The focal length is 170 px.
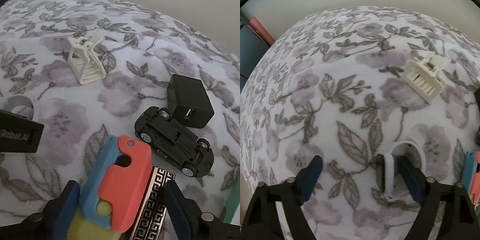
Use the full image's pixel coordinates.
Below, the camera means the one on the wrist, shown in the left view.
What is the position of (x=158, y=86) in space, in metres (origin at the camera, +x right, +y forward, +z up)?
(0.047, 0.206, 0.042)

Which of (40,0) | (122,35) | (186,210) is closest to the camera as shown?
(186,210)

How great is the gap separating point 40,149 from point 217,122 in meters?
0.197

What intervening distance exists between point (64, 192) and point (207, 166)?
0.114 meters

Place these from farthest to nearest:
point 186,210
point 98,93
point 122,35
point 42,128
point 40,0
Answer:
point 40,0 → point 122,35 → point 98,93 → point 42,128 → point 186,210

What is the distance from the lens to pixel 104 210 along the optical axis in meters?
0.093

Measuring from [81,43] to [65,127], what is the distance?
92 millimetres

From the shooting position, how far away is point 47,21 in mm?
301

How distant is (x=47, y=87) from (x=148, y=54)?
0.140 m

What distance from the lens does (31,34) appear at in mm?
266

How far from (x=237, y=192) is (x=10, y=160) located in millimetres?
209

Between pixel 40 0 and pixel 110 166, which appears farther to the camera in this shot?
pixel 40 0

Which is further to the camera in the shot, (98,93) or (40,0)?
(40,0)

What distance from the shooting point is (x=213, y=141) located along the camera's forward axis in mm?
169

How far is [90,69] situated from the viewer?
205 mm

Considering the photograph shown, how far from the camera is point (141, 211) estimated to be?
0.107 meters

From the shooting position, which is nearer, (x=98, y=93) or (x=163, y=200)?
(x=163, y=200)

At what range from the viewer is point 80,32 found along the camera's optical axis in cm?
27.1

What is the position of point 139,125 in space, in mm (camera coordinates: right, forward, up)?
(16, 142, -5)

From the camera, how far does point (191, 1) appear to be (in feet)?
1.091

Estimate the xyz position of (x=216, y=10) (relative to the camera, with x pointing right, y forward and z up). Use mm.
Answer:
(228, 306, 271)

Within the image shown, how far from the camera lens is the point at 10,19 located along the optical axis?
0.323m

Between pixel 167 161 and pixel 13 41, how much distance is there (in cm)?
29.9
